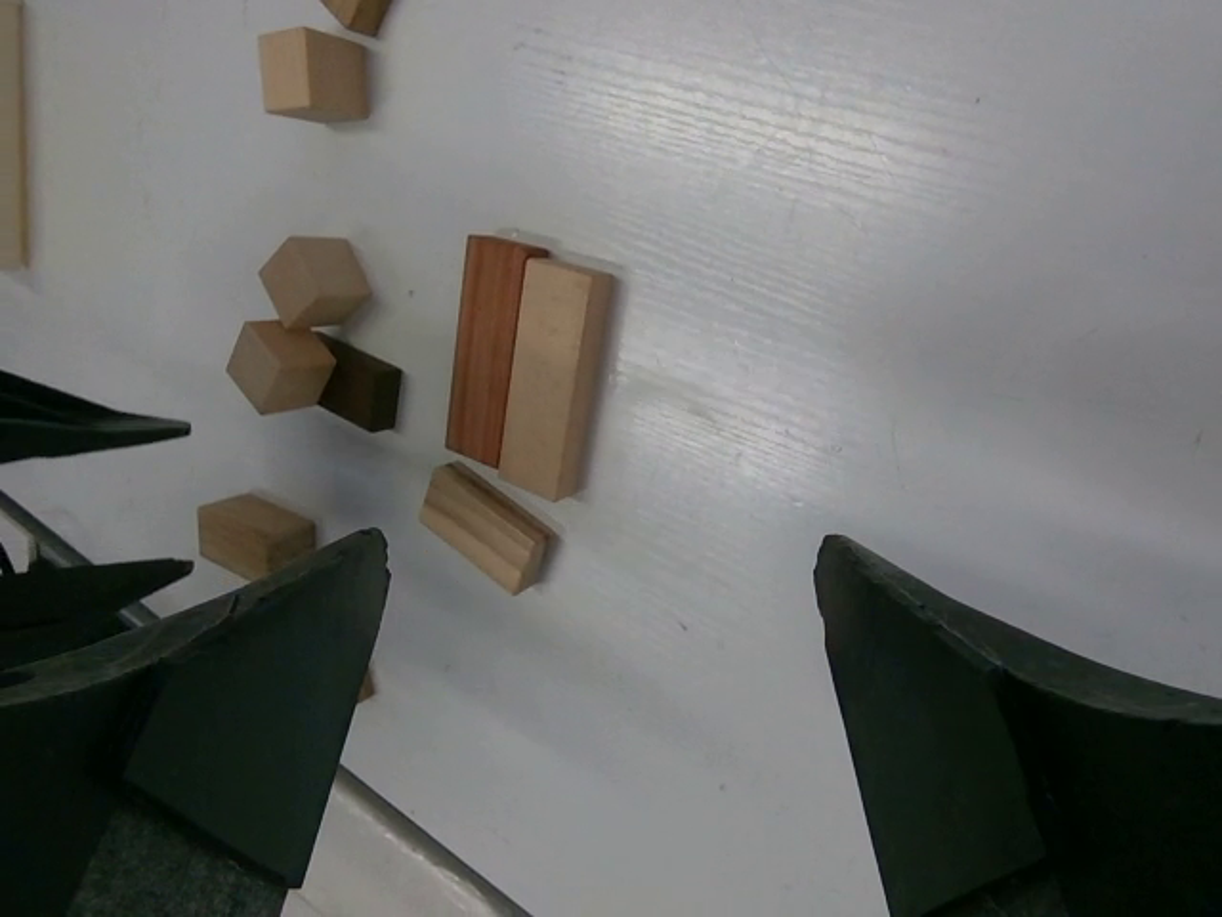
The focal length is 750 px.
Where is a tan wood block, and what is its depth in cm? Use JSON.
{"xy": [566, 300], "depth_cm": 27.3}
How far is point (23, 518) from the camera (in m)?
0.58
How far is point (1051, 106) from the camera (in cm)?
19.9
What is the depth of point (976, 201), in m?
0.21
